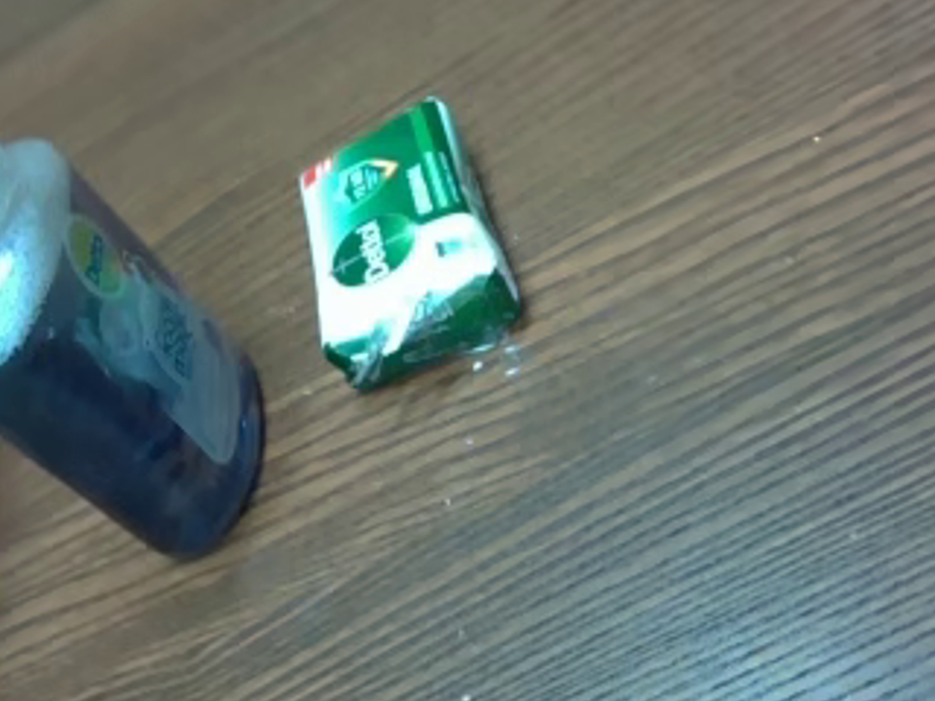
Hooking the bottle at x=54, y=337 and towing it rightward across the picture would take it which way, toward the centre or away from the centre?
toward the centre
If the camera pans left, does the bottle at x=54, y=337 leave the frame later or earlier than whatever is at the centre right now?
later
